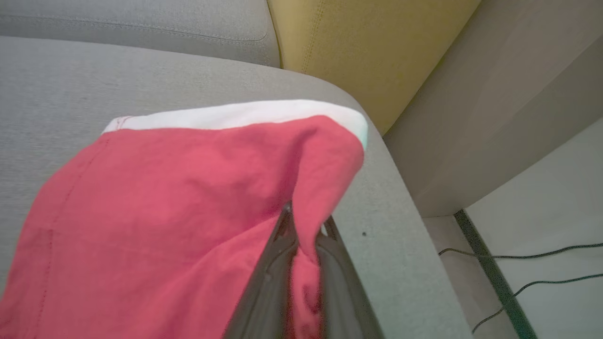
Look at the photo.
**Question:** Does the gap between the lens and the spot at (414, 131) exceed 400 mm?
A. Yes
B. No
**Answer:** A

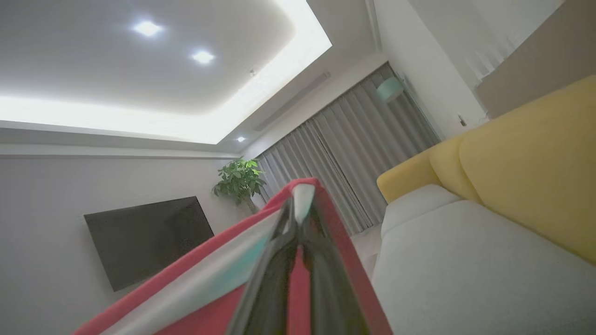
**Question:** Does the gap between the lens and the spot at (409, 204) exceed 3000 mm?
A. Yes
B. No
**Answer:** B

